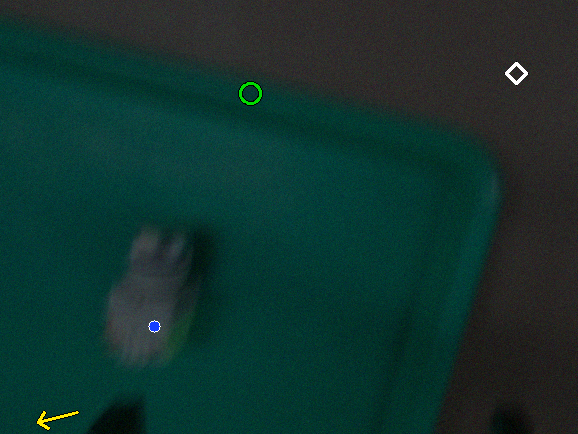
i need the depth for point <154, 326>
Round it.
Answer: 27 cm
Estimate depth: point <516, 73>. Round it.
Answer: 26 cm
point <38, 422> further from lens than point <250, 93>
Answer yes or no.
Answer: yes
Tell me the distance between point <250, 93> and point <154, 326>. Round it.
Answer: 11 cm
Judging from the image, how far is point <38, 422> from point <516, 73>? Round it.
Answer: 31 cm
